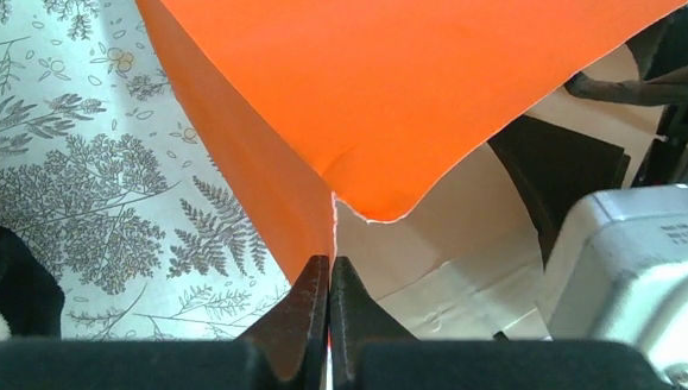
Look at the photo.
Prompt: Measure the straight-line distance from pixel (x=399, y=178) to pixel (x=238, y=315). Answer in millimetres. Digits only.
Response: 257

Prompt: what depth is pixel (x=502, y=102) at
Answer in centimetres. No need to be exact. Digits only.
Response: 15

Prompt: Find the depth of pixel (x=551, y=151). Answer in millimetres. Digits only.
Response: 237

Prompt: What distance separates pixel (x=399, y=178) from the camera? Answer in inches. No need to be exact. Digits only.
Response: 5

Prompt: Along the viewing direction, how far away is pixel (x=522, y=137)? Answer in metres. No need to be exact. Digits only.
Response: 0.24

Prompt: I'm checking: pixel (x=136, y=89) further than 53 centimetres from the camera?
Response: No.

